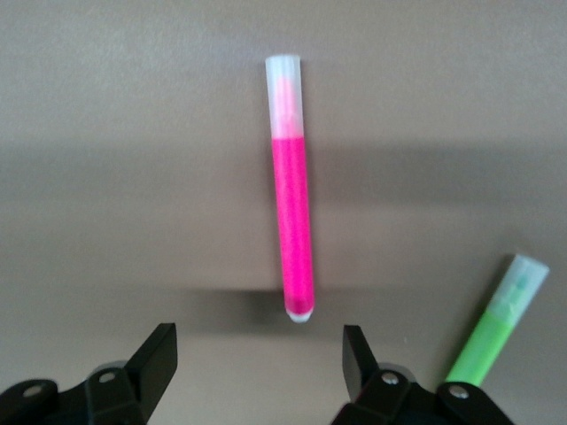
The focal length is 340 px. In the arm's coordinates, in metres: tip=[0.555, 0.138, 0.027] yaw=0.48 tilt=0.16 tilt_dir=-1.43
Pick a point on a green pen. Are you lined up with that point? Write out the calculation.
Green pen: at (526, 274)
Going straight down, the gripper lands at: (269, 303)
Offset right in the image ≈ 0.135 m
Offset up in the image ≈ 0.023 m
Image right, in the arm's axes = (cos(yaw), sin(yaw)) = (cos(0.48), sin(0.48)) = (0.887, 0.462)
Image up, in the arm's axes = (-sin(yaw), cos(yaw)) = (-0.462, 0.887)
Move = offset right * image right + offset up * image up = 0.135 * (0.887, 0.462) + 0.023 * (-0.462, 0.887) = (0.109, 0.083) m
Target = tip + move = (0.555, 0.138) + (0.109, 0.083) = (0.664, 0.221) m
Length of the move = sqrt(0.109^2 + 0.083^2) = 0.137 m
Lined up (within 0.02 m)? 0.137 >= 0.02, so no
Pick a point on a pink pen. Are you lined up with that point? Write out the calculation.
Pink pen: at (282, 68)
Going straight down, the gripper lands at: (269, 303)
Offset right in the image ≈ 0.010 m
Offset up in the image ≈ 0.122 m
Image right, in the arm's axes = (cos(yaw), sin(yaw)) = (cos(0.48), sin(0.48)) = (0.887, 0.462)
Image up, in the arm's axes = (-sin(yaw), cos(yaw)) = (-0.462, 0.887)
Move = offset right * image right + offset up * image up = 0.010 * (0.887, 0.462) + 0.122 * (-0.462, 0.887) = (-0.047, 0.113) m
Target = tip + move = (0.555, 0.138) + (-0.047, 0.113) = (0.508, 0.251) m
Length of the move = sqrt((-0.047)^2 + 0.113^2) = 0.122 m
Lined up (within 0.02 m)? 0.122 >= 0.02, so no
